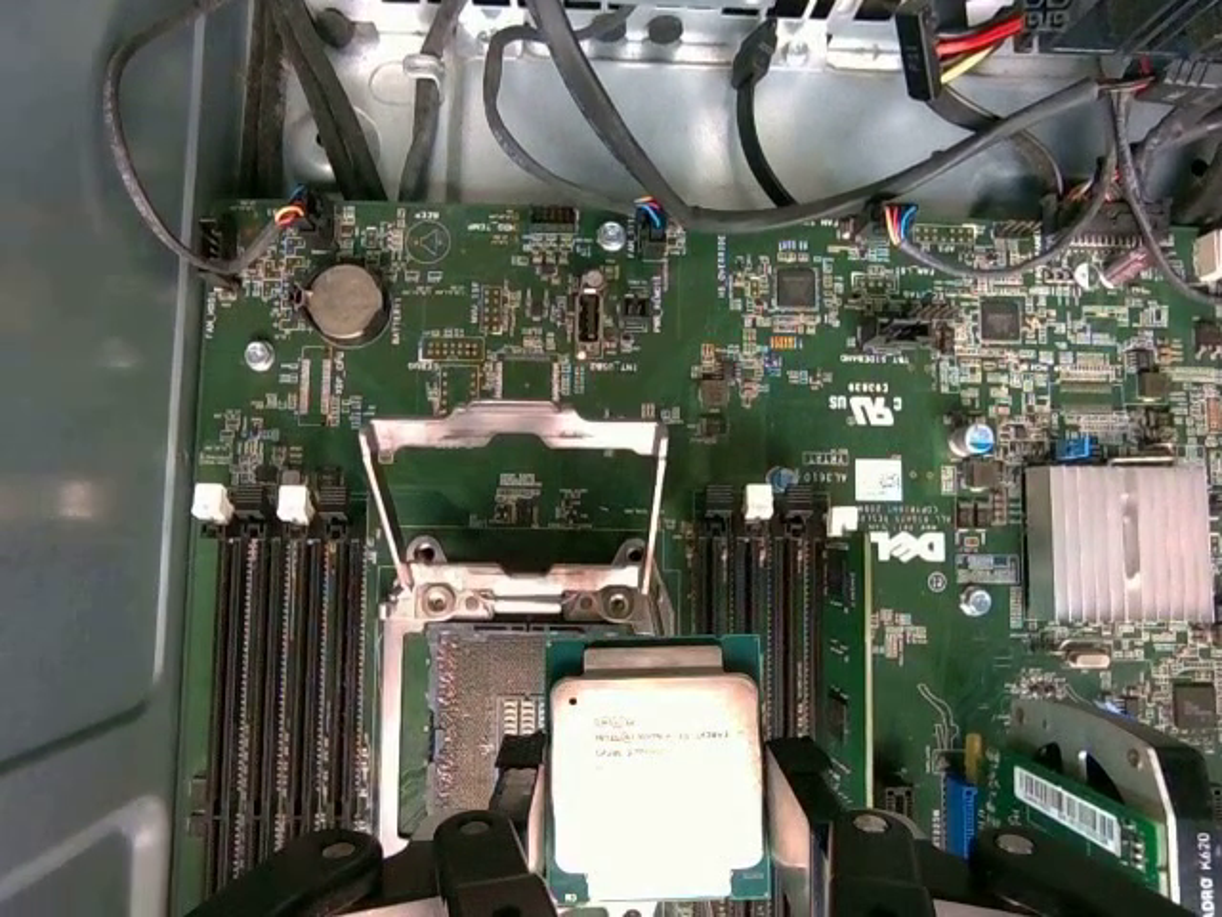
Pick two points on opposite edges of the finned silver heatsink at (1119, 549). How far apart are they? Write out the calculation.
Actual size ≈ 4.1 cm
Endpoints: (1118, 467), (1121, 622)
Apparent size = √((1121 - 1118)² + (622 - 467)²) = 155 px
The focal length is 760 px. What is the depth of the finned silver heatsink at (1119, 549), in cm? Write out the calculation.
Distance = focal length · actual size / apparent size = 760 · 4.1 / 155 = 20.1 cm
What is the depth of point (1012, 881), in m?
0.10
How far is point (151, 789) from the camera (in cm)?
18.6
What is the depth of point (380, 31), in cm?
23.0
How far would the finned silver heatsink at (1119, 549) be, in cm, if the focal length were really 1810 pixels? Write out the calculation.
Distance = focal length · actual size / apparent size = 1810 · 4.1 / 155 = 47.9 cm
